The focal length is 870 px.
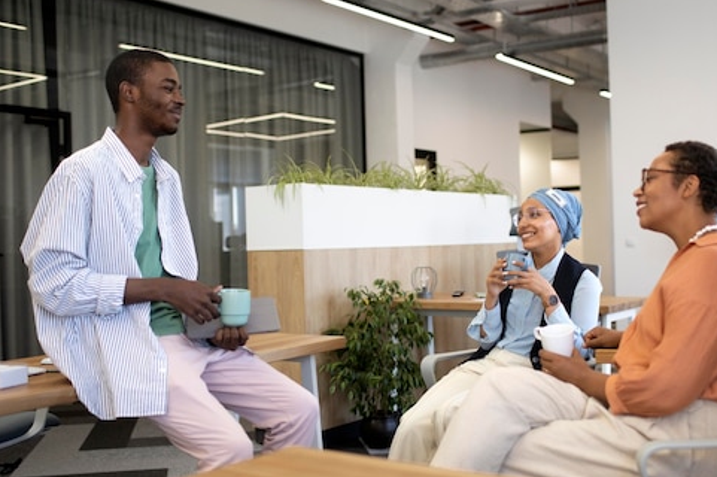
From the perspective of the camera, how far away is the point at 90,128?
6.95 meters

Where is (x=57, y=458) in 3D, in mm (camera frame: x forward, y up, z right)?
(4673, -1165, -1593)

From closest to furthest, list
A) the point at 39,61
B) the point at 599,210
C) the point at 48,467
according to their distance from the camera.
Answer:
1. the point at 48,467
2. the point at 39,61
3. the point at 599,210

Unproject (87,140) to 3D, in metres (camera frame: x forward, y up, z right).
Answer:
(6.92, 0.76, -2.12)

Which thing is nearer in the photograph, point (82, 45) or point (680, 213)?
point (680, 213)

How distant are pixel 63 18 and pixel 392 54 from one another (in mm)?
3863

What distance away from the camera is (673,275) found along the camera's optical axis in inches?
76.9

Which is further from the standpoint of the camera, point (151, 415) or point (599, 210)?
point (599, 210)

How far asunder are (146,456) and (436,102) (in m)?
7.22

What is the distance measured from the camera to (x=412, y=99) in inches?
389

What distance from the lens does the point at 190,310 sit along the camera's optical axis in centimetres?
223

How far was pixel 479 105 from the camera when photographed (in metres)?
11.8

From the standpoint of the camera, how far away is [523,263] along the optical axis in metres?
2.76

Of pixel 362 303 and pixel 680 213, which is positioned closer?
pixel 680 213

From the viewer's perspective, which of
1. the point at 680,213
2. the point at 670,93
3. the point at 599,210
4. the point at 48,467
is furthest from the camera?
the point at 599,210

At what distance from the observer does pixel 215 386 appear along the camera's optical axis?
2.45 meters

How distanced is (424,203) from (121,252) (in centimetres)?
317

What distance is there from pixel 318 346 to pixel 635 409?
1.19 meters

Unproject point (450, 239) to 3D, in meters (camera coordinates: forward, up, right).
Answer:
(5.54, 0.00, 0.59)

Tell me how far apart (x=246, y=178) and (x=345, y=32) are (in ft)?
7.40

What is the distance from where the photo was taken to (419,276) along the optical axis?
4887 millimetres

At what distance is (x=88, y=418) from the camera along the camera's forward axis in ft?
19.0

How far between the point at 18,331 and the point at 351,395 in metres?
2.90
